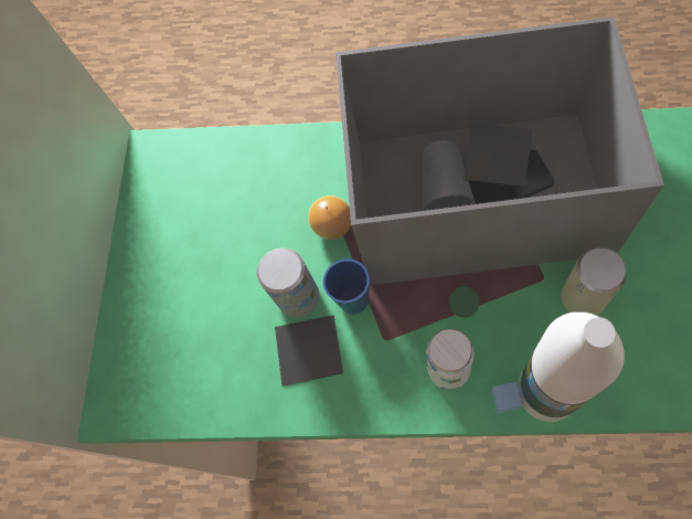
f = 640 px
Measure point [448, 502] to the can located at [594, 281], straight line.
A) 71 in
B) 44 in

B)

How far does point [448, 502] lie from the point of view of this shot?
A) 147 in
B) 67 in

B)

Estimate the distance that separates the cup located at [348, 285] and the bottle located at [571, 366].
A) 24 in
B) 16 in

B)

Need depth of the cube located at [507, 398] from the camera.
A) 14 in
B) 9 in
C) 33 in
D) 22 in

C)

I want the one farther from the camera, the cup located at [348, 285] or the can located at [594, 281].
A) the can
B) the cup

B)

Range to the bottle located at [571, 366]?
A) 25 in
B) 53 in

A)

Less than 70 in between the lens and point [369, 197]?
A) Yes
B) No

A)

